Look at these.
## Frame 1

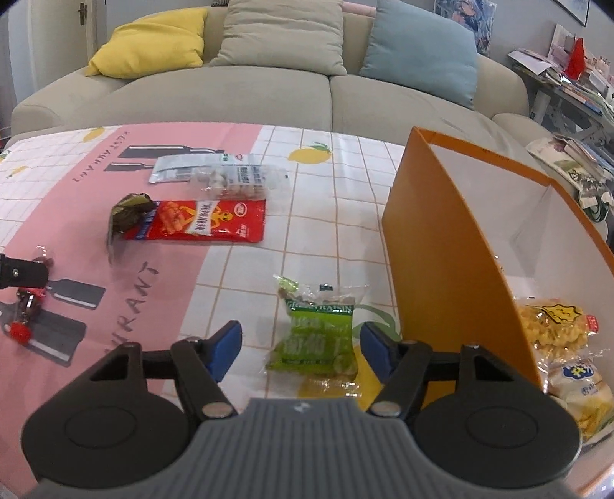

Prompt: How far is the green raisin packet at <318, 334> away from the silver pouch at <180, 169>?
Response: About 281 mm.

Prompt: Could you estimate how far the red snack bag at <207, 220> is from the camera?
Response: About 271 mm.

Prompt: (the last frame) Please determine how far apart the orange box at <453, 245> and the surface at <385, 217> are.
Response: About 151 mm.

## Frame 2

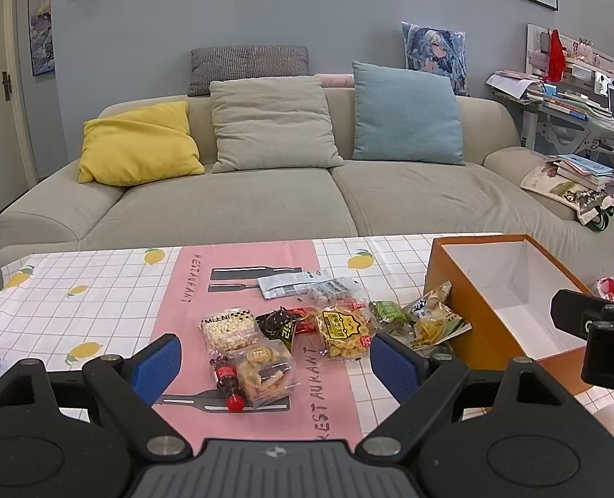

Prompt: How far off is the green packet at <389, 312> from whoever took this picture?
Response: About 539 mm.

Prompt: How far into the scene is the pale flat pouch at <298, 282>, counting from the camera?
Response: About 666 mm.

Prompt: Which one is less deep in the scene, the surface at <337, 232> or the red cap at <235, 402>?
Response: The red cap at <235, 402>.

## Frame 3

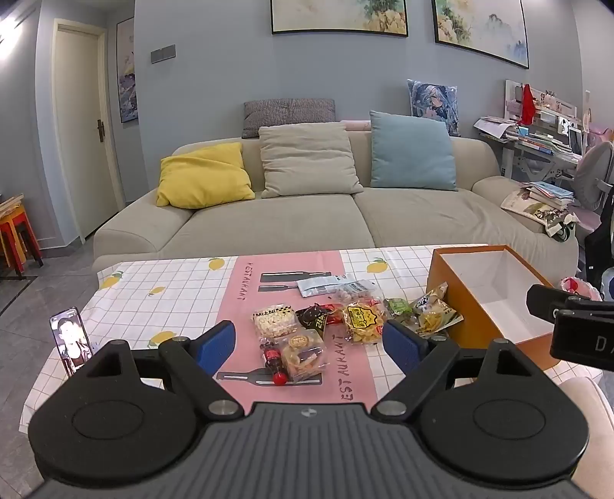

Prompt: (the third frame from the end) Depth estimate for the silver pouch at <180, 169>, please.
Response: About 327 mm.

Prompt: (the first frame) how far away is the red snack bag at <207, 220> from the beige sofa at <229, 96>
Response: About 449 mm.

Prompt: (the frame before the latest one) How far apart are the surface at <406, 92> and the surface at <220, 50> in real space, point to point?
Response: About 798 mm.

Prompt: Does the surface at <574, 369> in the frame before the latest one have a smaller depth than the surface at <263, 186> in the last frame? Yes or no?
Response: Yes.

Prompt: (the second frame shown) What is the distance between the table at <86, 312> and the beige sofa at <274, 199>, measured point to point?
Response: About 586 mm.

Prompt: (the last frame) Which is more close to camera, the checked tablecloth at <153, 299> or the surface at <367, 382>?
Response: The surface at <367, 382>.

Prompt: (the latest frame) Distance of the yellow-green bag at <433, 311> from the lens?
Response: About 478 mm.

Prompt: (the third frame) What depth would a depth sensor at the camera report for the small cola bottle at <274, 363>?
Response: About 446 mm.

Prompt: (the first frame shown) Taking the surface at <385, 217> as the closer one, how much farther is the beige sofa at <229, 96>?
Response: About 261 mm.

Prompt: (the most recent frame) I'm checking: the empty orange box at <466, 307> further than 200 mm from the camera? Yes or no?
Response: Yes.

